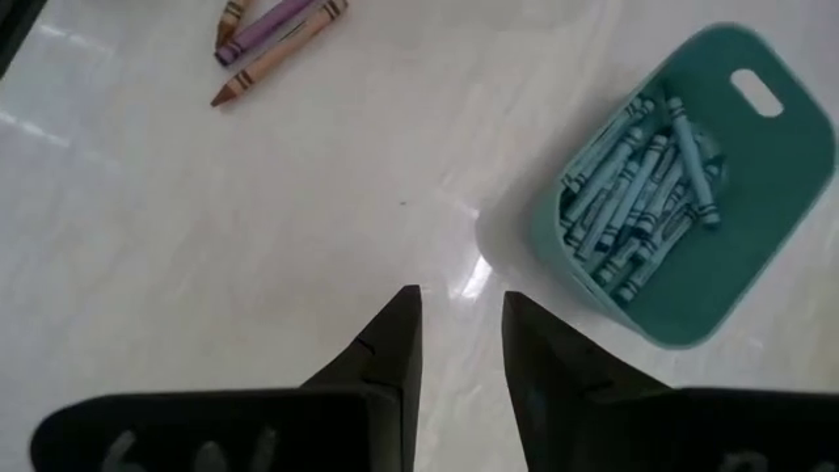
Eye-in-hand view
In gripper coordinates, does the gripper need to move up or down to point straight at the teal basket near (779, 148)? Up
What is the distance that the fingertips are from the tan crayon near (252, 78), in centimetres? 18.3 centimetres
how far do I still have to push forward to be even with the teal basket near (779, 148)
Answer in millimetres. 147 millimetres
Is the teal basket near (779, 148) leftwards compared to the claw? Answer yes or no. No
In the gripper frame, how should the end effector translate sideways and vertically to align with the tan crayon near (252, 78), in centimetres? 10.2 centimetres to the left, 5.8 centimetres up
